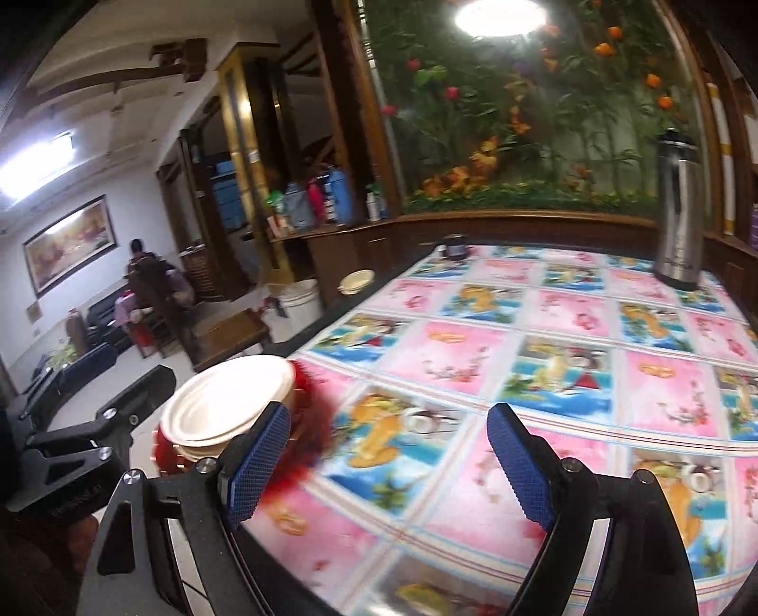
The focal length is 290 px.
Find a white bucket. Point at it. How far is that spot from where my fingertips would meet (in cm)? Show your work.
Where the fingertips would meet: pixel (388, 406), depth ≈ 12.9 cm
White bucket: pixel (301, 302), depth ≈ 202.4 cm
Forward = object depth − fingertip depth = 202.4 − 12.9 = 189.5 cm
Right of the fingertips ≈ -60.8 cm
Down from the fingertips ≈ -20.3 cm
Distance = √(forward² + right² + down²) = √(189.5² + (-60.8)² + (-20.3)²) = 200.0 cm
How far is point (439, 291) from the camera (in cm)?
53.7
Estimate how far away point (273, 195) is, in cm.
190.8
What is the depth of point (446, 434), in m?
0.255
